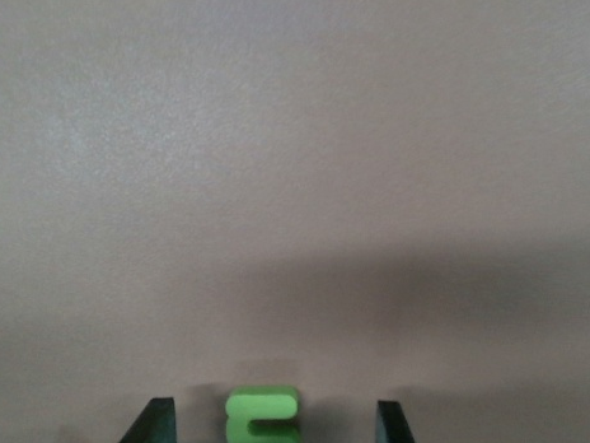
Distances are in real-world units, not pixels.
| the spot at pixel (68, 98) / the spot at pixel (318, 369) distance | 0.126 m |
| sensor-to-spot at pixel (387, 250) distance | 0.167 m |
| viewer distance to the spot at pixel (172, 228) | 0.170 m |
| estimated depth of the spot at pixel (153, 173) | 0.169 m |
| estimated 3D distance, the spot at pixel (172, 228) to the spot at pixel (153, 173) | 0.020 m |
